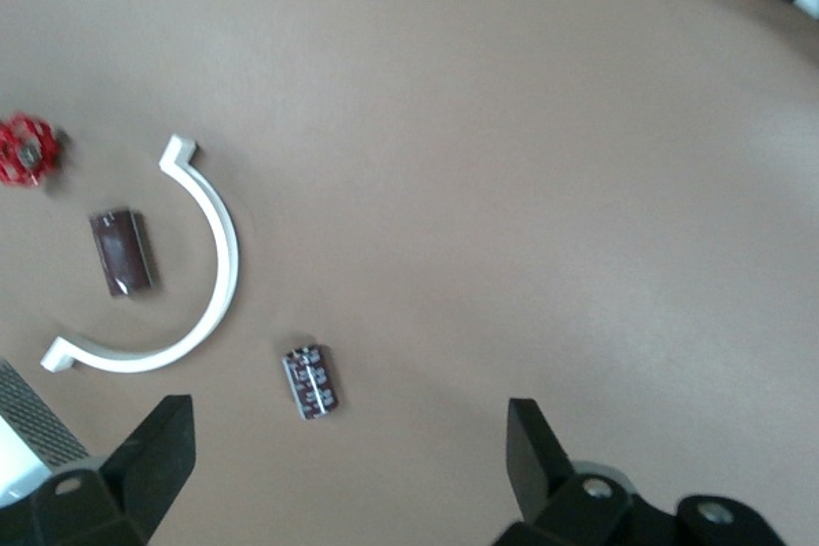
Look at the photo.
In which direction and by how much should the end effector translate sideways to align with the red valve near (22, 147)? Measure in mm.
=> My estimate is 241 mm to the left.
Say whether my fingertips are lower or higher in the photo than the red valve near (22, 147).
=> The fingertips are lower in the photo.
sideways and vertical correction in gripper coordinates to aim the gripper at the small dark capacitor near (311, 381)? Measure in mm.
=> In the end effector's frame, pointing the fingers straight at the small dark capacitor near (311, 381) calls for a shift of 41 mm to the left and 68 mm down.
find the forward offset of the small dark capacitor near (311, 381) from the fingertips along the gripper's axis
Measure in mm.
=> Approximately 208 mm.
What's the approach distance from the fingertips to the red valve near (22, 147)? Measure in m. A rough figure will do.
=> Looks like 0.21 m.
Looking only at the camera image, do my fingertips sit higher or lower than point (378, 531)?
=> In the camera image, the fingertips appear higher than point (378, 531).
